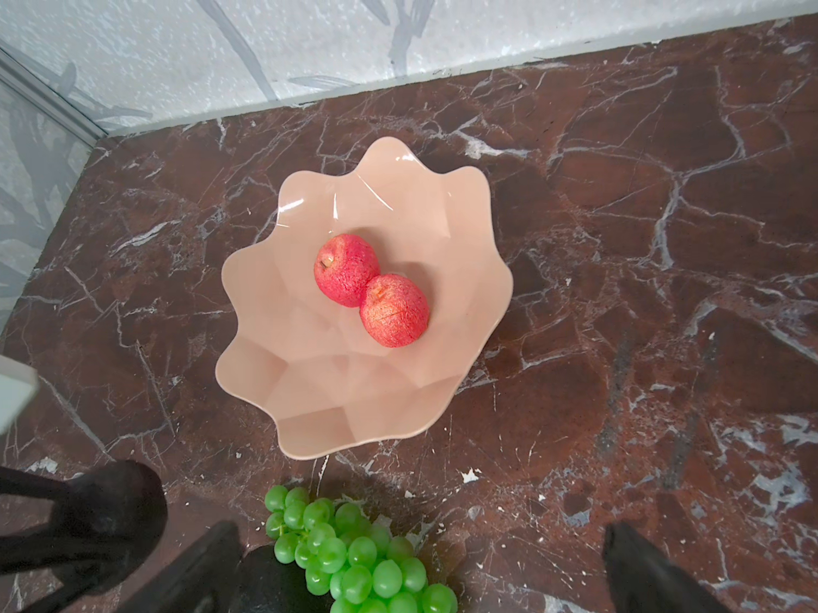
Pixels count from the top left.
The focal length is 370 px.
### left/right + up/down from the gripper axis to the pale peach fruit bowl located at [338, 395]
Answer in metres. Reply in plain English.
The alignment correction needed for the pale peach fruit bowl located at [338, 395] in the gripper's own frame is 0.071 m to the left and 0.100 m down.

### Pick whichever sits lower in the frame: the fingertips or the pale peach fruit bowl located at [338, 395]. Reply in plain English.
The fingertips are lower in the frame.

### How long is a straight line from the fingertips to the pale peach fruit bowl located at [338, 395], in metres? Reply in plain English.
The Euclidean distance from the gripper fingertips to the pale peach fruit bowl located at [338, 395] is 0.228 m.

